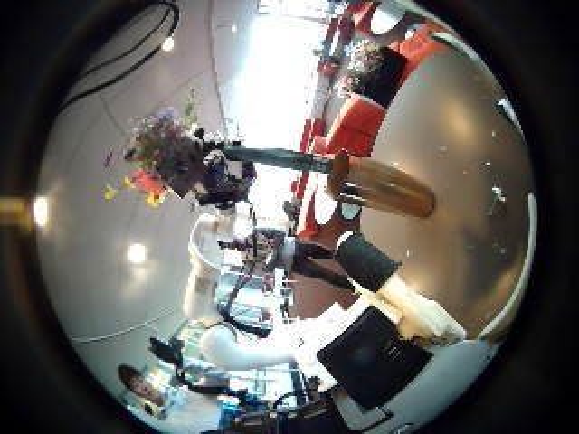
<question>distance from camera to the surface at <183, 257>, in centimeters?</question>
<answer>215.1 centimeters.</answer>
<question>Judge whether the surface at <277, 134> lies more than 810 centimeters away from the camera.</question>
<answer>no</answer>
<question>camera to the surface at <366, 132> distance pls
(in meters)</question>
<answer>I'd estimate 1.215 meters.</answer>
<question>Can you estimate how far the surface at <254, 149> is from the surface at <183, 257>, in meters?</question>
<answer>Looks like 2.860 meters.</answer>
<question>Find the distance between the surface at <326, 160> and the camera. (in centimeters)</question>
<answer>Somewhere near 23.8 centimeters.</answer>
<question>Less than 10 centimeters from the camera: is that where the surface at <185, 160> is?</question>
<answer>no</answer>
